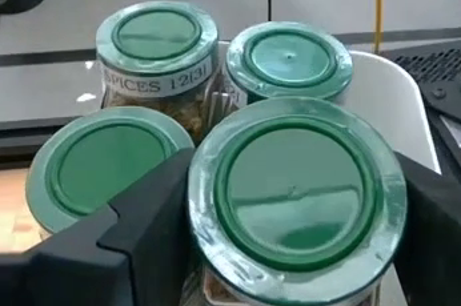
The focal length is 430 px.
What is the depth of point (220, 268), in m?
0.079
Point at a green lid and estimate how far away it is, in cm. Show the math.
Location: (295, 189)
Endpoints: (188, 199), (405, 218)
Apparent size = sqrt((405 - 188)^2 + (218 - 199)^2) = 218 px
Physical size ≈ 4.2 cm
Distance from the camera = focal length * physical size / apparent size = 430 * 4.2 / 218 = 8.3 cm
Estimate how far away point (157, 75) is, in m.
0.146
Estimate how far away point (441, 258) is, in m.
0.074
